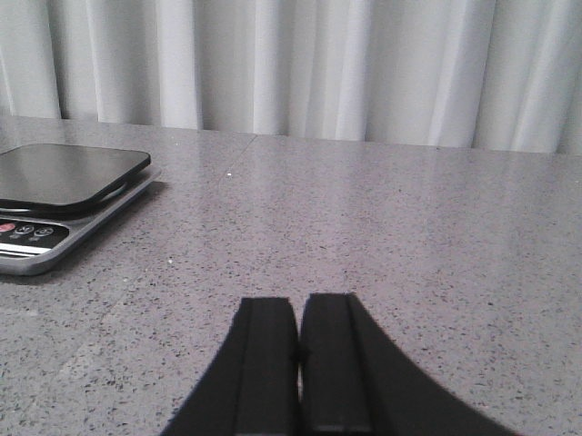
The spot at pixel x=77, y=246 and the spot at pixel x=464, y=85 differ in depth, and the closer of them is the spot at pixel x=77, y=246.
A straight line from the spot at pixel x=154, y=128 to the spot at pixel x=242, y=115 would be 140 millimeters long.
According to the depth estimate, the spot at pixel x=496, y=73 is 649 millimeters from the camera.
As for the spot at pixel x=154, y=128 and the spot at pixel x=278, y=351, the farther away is the spot at pixel x=154, y=128.
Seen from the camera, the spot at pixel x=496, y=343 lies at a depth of 263 millimeters.
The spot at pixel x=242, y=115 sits 722 millimeters from the camera.
